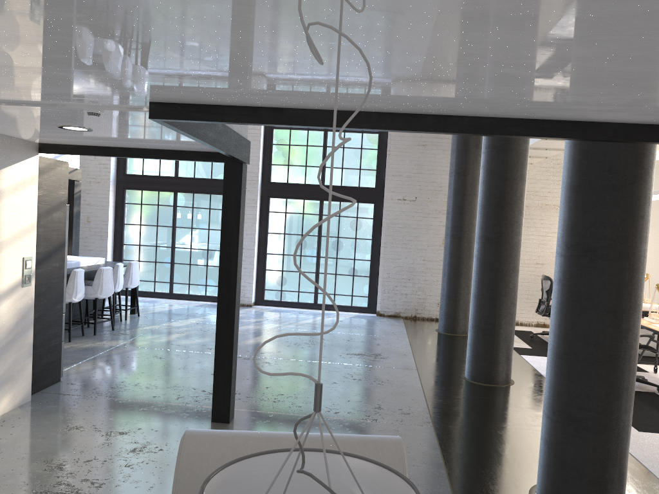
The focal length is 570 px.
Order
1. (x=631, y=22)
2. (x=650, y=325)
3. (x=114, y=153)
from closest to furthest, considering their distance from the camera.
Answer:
(x=631, y=22) < (x=114, y=153) < (x=650, y=325)

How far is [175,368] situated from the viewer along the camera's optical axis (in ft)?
21.1

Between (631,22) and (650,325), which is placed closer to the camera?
(631,22)

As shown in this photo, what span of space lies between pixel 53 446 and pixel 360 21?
3899 mm

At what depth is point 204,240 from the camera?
11704 millimetres

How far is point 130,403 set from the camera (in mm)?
5177

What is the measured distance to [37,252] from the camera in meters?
5.19

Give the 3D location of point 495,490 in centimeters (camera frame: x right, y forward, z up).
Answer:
(112, 387, -159)

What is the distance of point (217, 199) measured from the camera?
11638mm

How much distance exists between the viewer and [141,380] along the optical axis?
591 cm

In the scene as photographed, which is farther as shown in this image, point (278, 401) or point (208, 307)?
point (208, 307)

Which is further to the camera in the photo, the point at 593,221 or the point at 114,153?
the point at 114,153

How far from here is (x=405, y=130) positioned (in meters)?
2.74

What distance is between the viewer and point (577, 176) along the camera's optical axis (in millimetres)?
3514

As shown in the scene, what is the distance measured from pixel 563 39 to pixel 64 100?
244 cm

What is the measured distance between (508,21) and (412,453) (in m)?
3.64

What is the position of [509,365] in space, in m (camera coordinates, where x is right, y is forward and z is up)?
(2.09, 6.62, -1.28)

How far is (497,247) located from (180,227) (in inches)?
285

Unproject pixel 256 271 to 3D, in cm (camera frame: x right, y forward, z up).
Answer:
(-148, 1157, -32)

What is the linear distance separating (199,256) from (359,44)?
34.1ft

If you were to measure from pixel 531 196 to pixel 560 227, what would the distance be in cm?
759

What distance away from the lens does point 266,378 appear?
20.6 ft

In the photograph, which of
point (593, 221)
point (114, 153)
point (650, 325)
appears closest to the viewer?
point (593, 221)
